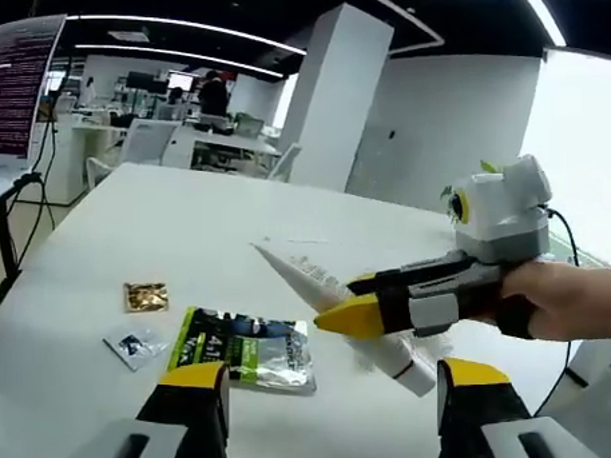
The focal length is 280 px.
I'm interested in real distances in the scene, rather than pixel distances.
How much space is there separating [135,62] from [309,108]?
220.61 inches

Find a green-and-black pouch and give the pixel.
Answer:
(237, 349)

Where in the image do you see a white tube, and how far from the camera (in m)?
(330, 302), 0.202 m

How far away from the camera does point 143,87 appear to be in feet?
15.320

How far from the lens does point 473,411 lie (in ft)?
0.200

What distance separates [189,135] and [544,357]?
2746 mm

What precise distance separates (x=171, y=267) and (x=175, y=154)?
2.039 meters

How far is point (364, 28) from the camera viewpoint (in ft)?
8.750

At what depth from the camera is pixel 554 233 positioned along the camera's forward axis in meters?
1.721

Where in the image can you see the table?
(103, 249)

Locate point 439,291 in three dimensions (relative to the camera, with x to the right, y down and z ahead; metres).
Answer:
(0.083, 0.039, 0.160)

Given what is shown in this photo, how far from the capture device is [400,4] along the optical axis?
7.566 ft

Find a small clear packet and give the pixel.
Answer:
(135, 345)

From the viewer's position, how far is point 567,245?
5.192ft

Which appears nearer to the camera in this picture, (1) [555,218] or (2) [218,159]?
(1) [555,218]

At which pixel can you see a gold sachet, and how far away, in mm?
[145, 298], 331 mm

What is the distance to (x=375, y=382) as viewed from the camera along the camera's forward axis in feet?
0.973

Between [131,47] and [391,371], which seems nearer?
[391,371]

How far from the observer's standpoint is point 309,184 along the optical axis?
3216 mm

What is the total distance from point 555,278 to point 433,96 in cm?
364.5

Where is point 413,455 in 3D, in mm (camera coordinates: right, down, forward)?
(100, 226, 198)

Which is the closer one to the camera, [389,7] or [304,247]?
[304,247]
